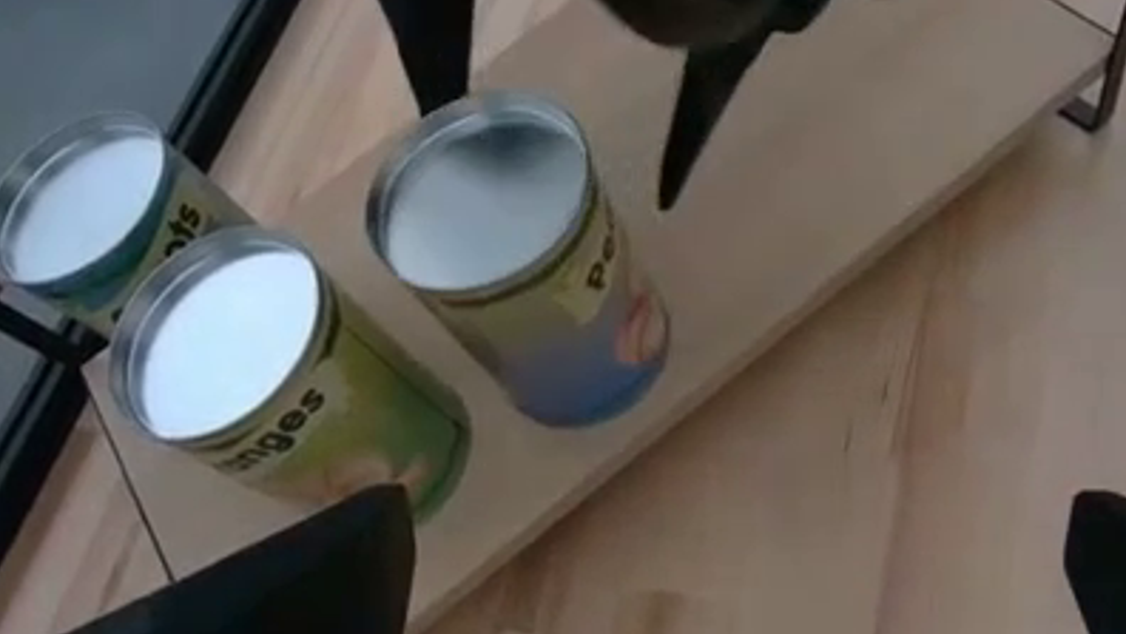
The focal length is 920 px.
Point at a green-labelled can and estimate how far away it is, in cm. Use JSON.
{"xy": [106, 200], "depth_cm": 29.7}
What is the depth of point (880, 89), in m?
0.367
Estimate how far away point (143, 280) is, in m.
0.294
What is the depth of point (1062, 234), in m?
0.374
